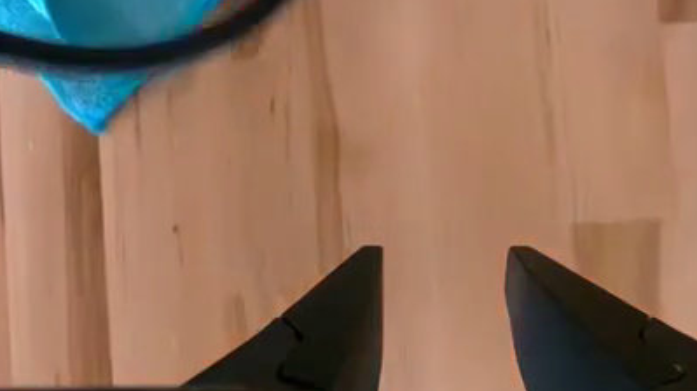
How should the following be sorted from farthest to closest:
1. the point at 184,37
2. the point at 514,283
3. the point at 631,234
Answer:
the point at 184,37 → the point at 631,234 → the point at 514,283

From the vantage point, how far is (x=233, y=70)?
223 millimetres

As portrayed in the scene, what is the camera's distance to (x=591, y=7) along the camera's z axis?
0.194m

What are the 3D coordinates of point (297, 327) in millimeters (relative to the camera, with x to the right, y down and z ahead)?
(-6, 17, 73)

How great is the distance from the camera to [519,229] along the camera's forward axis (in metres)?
0.200

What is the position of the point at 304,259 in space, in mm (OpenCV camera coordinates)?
(-16, 24, 216)

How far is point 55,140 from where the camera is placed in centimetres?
23.8

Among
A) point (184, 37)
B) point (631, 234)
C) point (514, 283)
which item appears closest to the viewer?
point (514, 283)

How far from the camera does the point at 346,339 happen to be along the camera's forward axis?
6.9cm

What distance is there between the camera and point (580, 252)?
0.639 ft

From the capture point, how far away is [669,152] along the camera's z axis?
0.188 meters

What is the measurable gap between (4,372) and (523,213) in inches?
8.42

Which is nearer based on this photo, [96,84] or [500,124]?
[500,124]

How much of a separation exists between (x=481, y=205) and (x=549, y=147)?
32 mm

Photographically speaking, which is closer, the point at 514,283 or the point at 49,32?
the point at 514,283

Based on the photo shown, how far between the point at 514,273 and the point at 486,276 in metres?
0.106

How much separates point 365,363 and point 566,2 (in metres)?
0.168

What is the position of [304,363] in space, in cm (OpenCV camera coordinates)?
(-0.5, 1.9, 6.4)

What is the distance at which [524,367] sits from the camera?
9.3 cm

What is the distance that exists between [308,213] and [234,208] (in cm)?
2.9

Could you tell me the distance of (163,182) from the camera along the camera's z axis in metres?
0.228

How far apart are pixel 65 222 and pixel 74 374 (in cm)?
6.0
